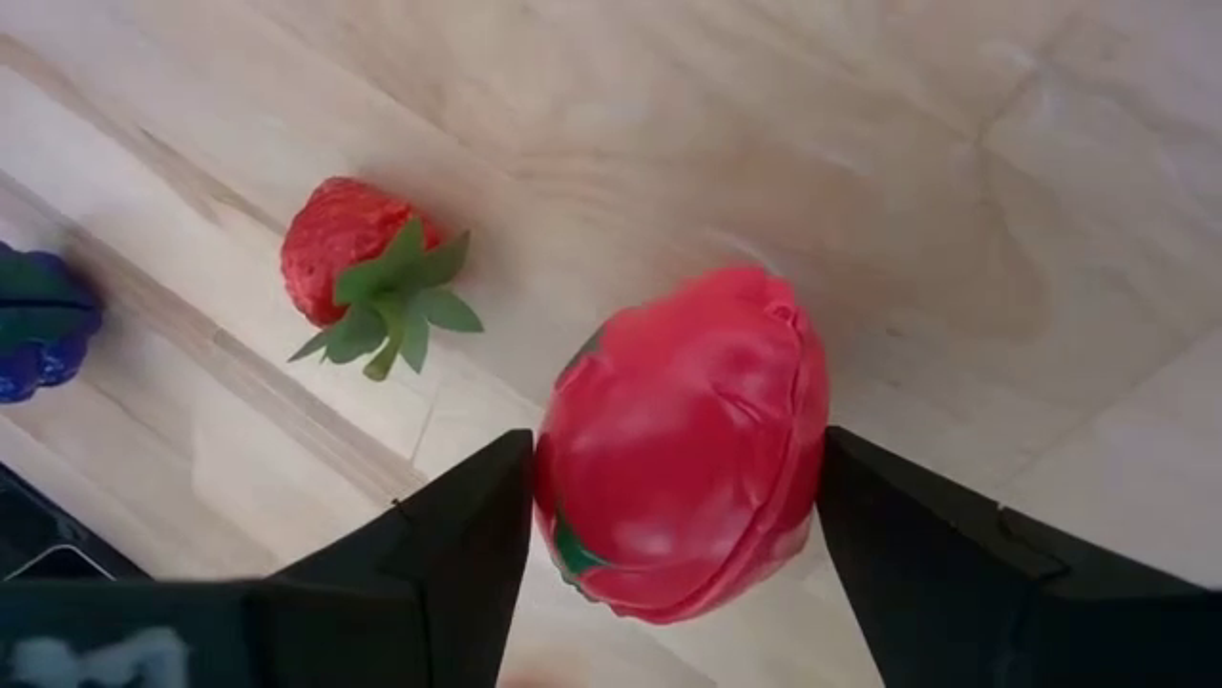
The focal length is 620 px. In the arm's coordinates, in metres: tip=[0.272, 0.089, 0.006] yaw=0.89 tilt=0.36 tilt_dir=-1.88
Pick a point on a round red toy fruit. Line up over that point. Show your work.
Round red toy fruit: at (690, 469)
Spot straight below the gripper: (673, 452)
Gap right in the picture ≈ 0.007 m
Gap up in the picture ≈ 0.011 m (as if seen from straight overhead; perspective puts the point's pixel below the landing spot)
Picture right, in the arm's axes = (cos(yaw), sin(yaw)) = (cos(0.89), sin(0.89)) = (0.629, 0.777)
Picture up, in the arm's axes = (-sin(yaw), cos(yaw)) = (-0.777, 0.629)
Move = gap right · picture right + gap up · picture up = 0.007 · (0.629, 0.777) + 0.011 · (-0.777, 0.629) = (-0.004, 0.012) m
Target = tip + move = (0.272, 0.089) + (-0.004, 0.012) = (0.268, 0.101) m
Length of the move = √((-0.004)² + 0.012²) = 0.013 m
Already lined up (within 0.02 m)? 0.013 < 0.02, so yes
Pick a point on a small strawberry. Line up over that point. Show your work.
Small strawberry: at (354, 258)
Spot straight below the gripper: (673, 452)
Gap right in the picture ≈ -0.065 m
Gap up in the picture ≈ 0.027 m
Picture right, in the arm's axes = (cos(yaw), sin(yaw)) = (cos(0.89), sin(0.89)) = (0.629, 0.777)
Picture up, in the arm's axes = (-sin(yaw), cos(yaw)) = (-0.777, 0.629)
Move = gap right · picture right + gap up · picture up = -0.065 · (0.629, 0.777) + 0.027 · (-0.777, 0.629) = (-0.062, -0.034) m
Target = tip + move = (0.272, 0.089) + (-0.062, -0.034) = (0.210, 0.055) m
Length of the move = √((-0.062)² + (-0.034)²) = 0.071 m
Already lined up (within 0.02 m)? 0.071 ≥ 0.02, so no
